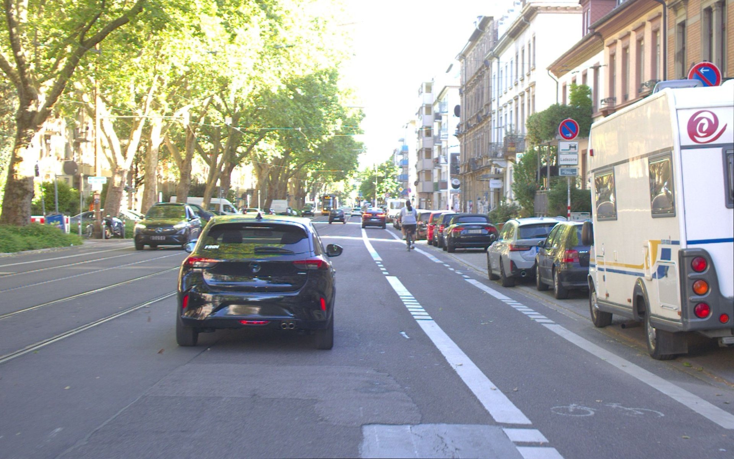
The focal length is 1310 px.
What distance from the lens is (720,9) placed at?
119 feet

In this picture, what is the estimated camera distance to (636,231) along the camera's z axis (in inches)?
587

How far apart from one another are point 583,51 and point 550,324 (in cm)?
3906

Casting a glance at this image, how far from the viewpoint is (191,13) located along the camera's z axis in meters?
48.7

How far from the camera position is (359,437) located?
890 cm

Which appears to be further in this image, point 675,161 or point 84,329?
point 84,329

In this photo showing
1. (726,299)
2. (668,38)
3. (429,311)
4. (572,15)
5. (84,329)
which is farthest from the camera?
(572,15)

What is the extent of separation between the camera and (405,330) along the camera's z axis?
16.9m

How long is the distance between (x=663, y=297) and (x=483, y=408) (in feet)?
13.4

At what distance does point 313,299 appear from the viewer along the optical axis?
1312 cm

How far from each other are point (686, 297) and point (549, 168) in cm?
4747

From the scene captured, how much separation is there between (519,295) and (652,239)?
1091 centimetres

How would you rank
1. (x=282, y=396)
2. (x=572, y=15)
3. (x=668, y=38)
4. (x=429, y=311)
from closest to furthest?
1. (x=282, y=396)
2. (x=429, y=311)
3. (x=668, y=38)
4. (x=572, y=15)

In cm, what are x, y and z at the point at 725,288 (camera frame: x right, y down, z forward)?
(335, 59, 1219)

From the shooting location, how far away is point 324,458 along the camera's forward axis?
8159 mm

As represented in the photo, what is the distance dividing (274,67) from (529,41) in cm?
1574

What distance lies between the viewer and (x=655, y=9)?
143 ft

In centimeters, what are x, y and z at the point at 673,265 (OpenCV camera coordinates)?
(310, 41, 1314)

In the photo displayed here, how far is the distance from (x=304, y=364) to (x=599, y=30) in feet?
150

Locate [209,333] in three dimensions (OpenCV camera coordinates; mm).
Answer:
(-1602, 1115, 13554)

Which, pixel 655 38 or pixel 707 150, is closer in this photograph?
pixel 707 150

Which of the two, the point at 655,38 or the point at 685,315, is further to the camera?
the point at 655,38

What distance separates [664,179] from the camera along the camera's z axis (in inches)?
529
